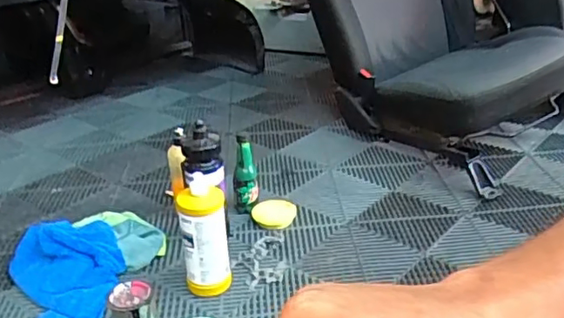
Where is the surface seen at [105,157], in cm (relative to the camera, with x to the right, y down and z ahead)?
(-48.1, -0.5, 163.5)

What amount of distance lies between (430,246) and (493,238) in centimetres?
14.5

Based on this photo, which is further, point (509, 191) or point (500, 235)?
point (509, 191)

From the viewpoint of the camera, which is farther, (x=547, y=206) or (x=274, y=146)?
(x=274, y=146)

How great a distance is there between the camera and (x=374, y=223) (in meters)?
1.280

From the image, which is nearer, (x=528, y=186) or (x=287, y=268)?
(x=287, y=268)

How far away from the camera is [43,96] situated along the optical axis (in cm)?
207.1

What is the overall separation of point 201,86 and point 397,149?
0.837m

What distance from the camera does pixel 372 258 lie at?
1.180 m

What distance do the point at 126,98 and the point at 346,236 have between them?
1.068m

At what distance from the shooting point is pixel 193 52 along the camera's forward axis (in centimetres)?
247.5

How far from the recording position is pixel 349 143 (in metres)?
1.621

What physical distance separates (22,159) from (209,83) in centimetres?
72.4

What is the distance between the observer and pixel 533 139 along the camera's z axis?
1.565 metres

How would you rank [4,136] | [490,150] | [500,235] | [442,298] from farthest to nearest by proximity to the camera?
[4,136] → [490,150] → [500,235] → [442,298]

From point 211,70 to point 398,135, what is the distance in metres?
0.969

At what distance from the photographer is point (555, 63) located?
1.306 metres

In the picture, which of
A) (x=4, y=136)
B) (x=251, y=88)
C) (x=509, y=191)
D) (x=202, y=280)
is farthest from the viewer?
(x=251, y=88)

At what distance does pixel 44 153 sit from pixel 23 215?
1.072 feet

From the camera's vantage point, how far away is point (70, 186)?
1497mm

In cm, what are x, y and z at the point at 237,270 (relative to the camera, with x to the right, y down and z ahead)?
(-8.7, 22.0, 115.2)

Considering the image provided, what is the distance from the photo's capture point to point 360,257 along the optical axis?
1.181 meters

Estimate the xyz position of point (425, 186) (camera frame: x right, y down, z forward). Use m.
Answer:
(0.355, 0.069, 1.413)
